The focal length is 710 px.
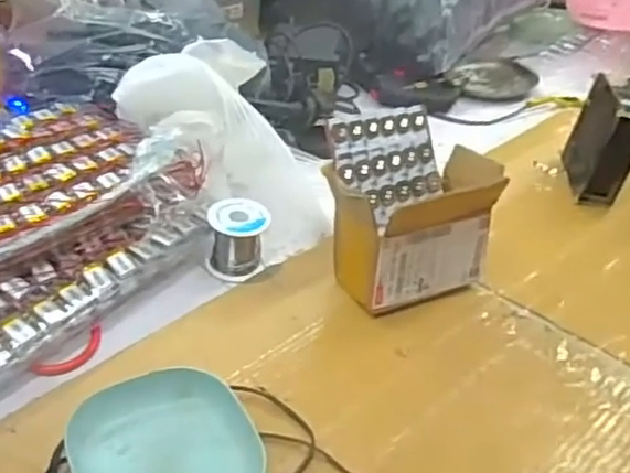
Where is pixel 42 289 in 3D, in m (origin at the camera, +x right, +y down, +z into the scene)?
(-0.252, 0.049, 0.626)

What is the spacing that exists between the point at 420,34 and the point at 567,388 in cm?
66.7

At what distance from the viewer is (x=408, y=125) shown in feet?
2.516

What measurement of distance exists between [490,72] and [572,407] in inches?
29.09

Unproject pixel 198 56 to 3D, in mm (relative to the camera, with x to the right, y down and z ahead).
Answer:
(-129, -197, 774)

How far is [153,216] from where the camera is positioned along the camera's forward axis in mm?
679

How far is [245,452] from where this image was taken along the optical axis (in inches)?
21.32

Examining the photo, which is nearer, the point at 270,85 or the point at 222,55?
the point at 222,55

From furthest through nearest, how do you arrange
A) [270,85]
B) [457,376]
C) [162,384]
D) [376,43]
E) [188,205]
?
1. [376,43]
2. [270,85]
3. [188,205]
4. [457,376]
5. [162,384]

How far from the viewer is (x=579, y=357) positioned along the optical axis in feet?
2.267

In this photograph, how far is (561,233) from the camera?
0.908 meters

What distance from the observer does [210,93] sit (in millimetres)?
762

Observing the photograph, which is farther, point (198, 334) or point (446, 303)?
point (446, 303)

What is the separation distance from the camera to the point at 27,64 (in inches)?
38.04

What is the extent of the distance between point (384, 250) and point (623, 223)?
39.7cm

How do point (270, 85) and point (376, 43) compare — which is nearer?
point (270, 85)

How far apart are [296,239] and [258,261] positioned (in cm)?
6.3

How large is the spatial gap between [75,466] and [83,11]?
2.336 feet

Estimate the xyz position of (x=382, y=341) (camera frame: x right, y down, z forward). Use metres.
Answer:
(0.060, 0.099, 0.685)

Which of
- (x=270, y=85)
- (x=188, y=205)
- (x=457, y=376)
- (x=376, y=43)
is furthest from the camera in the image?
(x=376, y=43)

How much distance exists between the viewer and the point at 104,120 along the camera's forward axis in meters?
0.826

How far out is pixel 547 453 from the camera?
0.598 m

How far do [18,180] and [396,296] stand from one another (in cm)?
39.3
